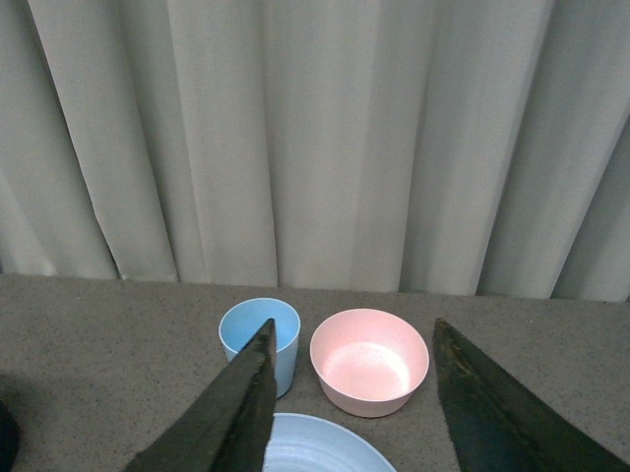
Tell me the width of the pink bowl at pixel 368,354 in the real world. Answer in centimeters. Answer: Roughly 12.0cm.
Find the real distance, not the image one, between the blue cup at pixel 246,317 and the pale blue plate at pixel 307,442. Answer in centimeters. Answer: Roughly 13.3cm.
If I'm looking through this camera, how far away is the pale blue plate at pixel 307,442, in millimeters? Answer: Roughly 343mm.
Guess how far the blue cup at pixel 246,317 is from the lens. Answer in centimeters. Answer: Roughly 40.3cm.
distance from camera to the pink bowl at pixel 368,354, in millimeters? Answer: Roughly 445mm.
